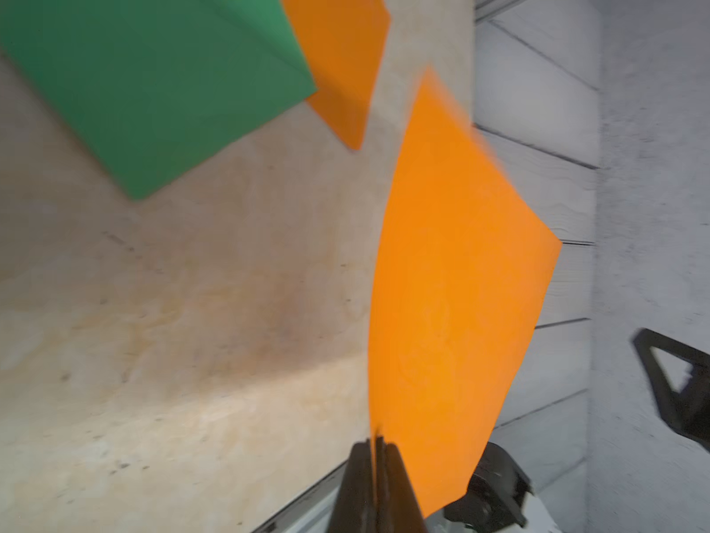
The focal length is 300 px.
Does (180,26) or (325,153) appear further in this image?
(325,153)

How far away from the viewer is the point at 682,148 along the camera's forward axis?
0.460 metres

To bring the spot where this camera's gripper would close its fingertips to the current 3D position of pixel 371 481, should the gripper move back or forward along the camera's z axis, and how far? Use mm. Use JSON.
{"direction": "back", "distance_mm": 20}

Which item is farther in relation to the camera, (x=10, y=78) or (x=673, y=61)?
(x=673, y=61)

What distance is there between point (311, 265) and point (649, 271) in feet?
1.877

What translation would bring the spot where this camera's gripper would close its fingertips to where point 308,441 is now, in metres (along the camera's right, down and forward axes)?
(-0.049, 0.110, 0.200)

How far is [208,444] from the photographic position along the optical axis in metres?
0.218

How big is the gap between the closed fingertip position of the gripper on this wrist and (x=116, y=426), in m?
0.169

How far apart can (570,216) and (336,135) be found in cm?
49.2

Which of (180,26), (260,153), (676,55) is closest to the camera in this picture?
(180,26)

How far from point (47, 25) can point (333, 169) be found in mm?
207

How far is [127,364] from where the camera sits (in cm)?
18.1

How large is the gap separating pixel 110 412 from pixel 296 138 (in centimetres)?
23.4

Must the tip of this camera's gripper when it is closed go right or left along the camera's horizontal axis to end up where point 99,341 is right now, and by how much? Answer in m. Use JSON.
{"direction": "left", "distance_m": 0.147}

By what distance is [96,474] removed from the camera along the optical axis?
0.169 meters

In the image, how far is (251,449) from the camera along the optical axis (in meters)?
0.245

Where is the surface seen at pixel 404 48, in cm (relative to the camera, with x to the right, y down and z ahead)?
(7.1, -28.6, 42.8)

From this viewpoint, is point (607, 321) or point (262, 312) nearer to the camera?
point (262, 312)

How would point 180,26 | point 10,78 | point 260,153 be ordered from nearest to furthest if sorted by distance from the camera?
point 10,78, point 180,26, point 260,153

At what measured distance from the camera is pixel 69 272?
162mm

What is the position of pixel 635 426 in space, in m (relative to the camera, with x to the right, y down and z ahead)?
(0.503, 0.267, 0.507)

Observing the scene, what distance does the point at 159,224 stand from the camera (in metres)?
0.195

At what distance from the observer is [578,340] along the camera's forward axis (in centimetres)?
55.3

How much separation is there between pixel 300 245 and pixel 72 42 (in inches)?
7.04

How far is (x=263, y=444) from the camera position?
0.831 feet

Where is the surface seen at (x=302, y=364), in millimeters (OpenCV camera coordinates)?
(-50, 89, 286)

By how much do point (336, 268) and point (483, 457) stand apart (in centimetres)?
26.7
